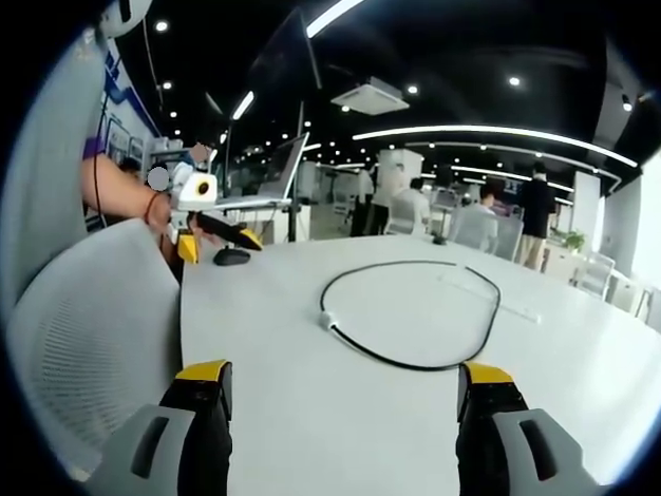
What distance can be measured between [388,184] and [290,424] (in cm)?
415.2

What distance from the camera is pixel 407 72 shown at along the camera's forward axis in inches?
78.55

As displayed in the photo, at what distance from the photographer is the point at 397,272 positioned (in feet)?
1.854

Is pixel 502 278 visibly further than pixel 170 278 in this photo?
Yes

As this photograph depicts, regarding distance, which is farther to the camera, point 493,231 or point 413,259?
point 493,231

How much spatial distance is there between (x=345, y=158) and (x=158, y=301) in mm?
5408

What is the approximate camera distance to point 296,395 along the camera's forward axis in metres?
0.185

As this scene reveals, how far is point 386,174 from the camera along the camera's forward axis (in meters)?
4.056

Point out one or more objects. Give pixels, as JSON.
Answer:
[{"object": "cable", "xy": [490, 324]}]

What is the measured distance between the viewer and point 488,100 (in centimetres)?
202.0

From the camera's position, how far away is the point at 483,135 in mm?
3462

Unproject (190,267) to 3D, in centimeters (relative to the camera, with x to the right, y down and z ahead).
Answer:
(-34.9, 4.5, 47.5)

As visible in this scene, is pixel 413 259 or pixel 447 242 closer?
pixel 413 259

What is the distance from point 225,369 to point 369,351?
20.6 centimetres

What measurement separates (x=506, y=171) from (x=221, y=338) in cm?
595.4

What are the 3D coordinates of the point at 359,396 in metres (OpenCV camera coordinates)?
(0.029, 0.151, 0.190)

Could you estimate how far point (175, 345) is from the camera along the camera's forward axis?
9.92 inches

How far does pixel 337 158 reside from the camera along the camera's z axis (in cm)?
508.7
